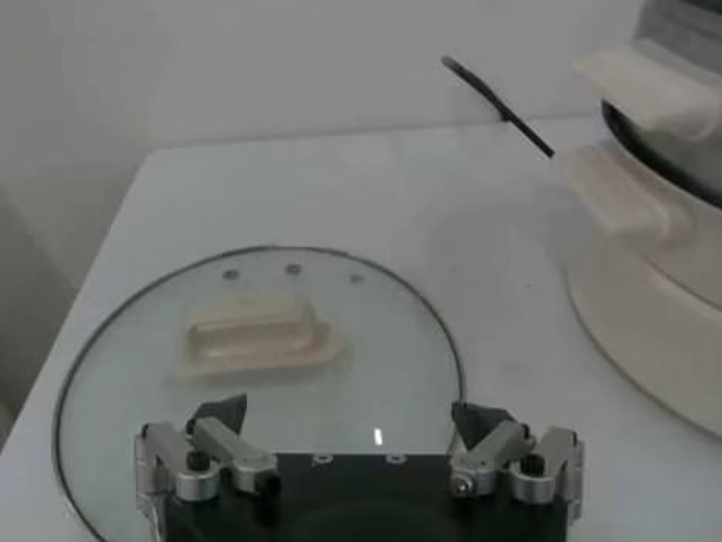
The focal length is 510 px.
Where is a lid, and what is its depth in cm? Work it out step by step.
Pixel: (292, 326)
Endpoints: (54, 463), (434, 312)
Apparent size = √((434 - 54)² + (463 - 312)²) = 409 px
Physical size ≈ 28.6 cm
Depth = focal length · physical size / apparent size = 510 · 28.6 / 409 = 35.7 cm
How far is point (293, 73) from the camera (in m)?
0.592
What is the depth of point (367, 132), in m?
0.643
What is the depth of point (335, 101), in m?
0.617
